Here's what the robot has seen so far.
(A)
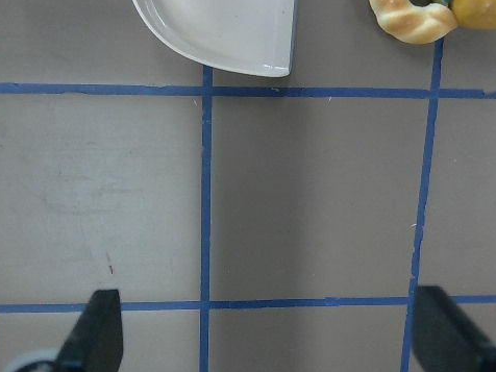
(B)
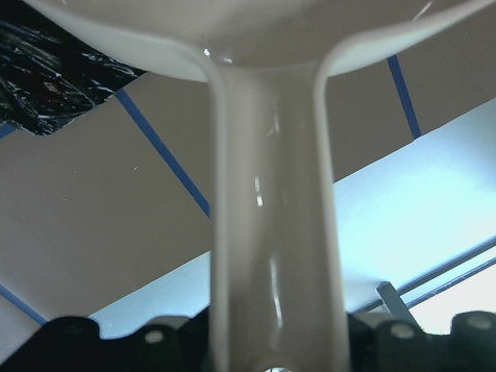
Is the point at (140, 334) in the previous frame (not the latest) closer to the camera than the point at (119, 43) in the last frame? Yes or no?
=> no
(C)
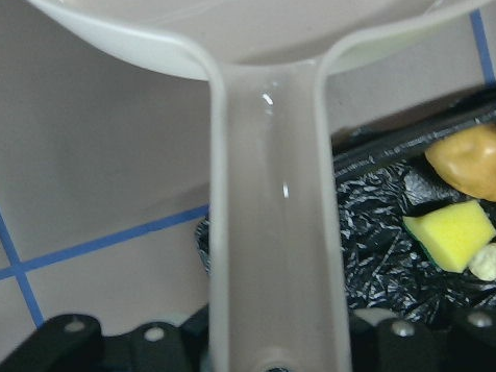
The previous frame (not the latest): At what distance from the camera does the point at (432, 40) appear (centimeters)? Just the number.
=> 47.6
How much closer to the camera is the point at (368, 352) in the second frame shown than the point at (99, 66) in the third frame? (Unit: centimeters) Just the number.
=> 30.9
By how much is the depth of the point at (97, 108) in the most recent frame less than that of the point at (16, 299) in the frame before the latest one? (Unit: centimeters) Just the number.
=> 10.2
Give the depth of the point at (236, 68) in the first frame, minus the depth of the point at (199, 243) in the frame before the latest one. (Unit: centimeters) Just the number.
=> -7.8
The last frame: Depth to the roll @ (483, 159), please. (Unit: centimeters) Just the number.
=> 40.8
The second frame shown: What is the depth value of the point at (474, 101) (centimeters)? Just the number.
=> 53.0
